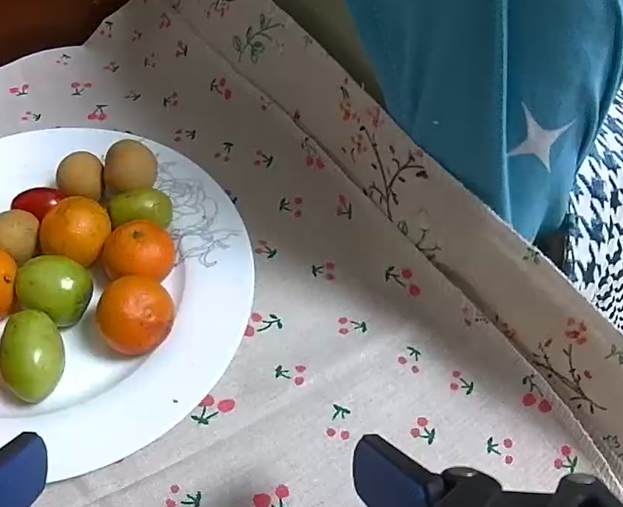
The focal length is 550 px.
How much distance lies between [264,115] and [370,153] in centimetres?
8.1

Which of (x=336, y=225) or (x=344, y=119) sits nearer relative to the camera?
(x=344, y=119)

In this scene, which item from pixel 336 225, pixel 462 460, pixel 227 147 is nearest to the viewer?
pixel 462 460

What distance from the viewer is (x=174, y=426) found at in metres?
0.190

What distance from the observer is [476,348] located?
0.766ft

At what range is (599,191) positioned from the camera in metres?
0.265

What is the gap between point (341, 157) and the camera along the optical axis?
265 millimetres

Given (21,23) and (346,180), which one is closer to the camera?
(346,180)

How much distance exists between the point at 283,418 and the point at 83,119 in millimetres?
232

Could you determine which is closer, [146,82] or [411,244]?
[411,244]

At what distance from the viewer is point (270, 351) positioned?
0.231m

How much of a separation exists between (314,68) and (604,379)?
0.191m

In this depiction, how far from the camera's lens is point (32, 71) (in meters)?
0.342

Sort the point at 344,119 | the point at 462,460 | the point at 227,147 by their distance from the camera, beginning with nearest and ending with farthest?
the point at 462,460
the point at 344,119
the point at 227,147

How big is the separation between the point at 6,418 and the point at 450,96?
0.209 metres

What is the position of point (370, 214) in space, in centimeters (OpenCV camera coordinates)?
(2.8, -1.8, 25.4)

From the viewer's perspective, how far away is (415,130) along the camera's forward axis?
214 mm

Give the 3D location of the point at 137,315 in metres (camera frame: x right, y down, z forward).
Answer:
(-0.066, 0.023, 0.201)

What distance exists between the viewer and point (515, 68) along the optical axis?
172 mm

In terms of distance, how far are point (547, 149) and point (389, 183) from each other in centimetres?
7.3

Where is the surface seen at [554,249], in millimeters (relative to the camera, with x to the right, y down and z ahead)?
(123, -5, 256)

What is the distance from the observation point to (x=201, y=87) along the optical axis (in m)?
0.324

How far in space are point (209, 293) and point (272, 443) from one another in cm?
7.1
